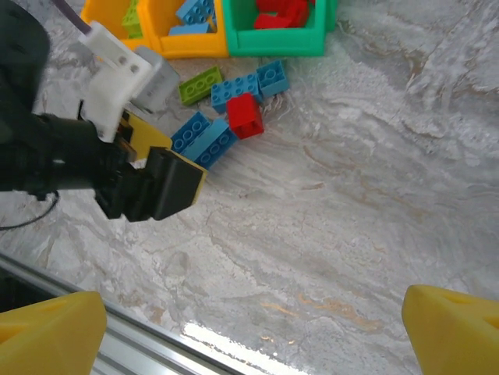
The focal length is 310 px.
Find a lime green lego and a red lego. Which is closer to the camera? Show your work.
Lime green lego: at (195, 89), depth ≈ 41.6 cm
Red lego: at (243, 109), depth ≈ 35.2 cm
Comparison: 35.2 < 41.6
Closer: red lego
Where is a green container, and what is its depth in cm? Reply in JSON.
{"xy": [306, 41], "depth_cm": 33.8}
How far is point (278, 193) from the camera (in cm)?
34.0
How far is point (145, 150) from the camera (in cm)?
32.8
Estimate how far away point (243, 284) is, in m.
0.326
